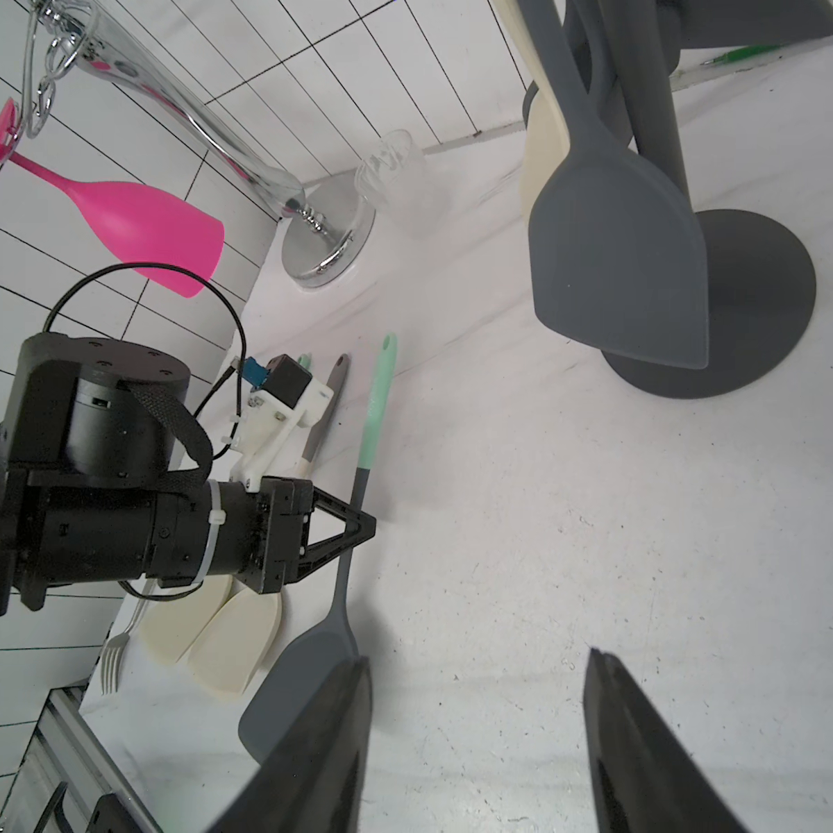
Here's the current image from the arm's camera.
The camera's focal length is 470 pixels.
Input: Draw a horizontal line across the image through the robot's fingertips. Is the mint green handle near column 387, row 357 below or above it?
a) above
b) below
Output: a) above
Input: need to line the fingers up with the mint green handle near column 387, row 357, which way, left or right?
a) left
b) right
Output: a) left
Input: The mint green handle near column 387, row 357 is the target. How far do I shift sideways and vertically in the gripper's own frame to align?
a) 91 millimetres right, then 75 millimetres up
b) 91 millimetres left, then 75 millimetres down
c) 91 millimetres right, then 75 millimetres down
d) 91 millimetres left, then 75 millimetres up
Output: b) 91 millimetres left, then 75 millimetres down
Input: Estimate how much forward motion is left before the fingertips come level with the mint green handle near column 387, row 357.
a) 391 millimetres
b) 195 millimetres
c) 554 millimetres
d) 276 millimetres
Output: a) 391 millimetres
